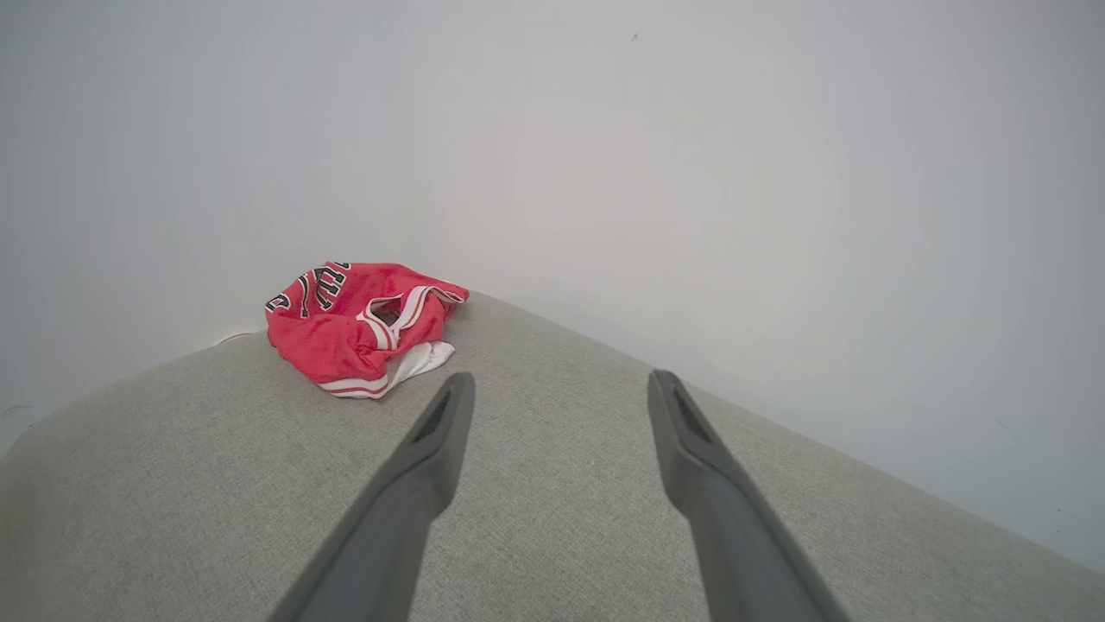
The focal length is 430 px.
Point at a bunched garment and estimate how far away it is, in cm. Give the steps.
Location: (357, 325)
Endpoints: (267, 328), (442, 332)
Span in pixels = √((442 − 267)² + (332 − 328)²) = 175 px
Physical span ≈ 16.7 cm
Depth = focal length × physical span / span in pixels = 430 × 16.7 / 175 = 41.0 cm
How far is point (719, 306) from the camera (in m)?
0.553
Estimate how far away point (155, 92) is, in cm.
65.6
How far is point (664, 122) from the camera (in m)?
0.518
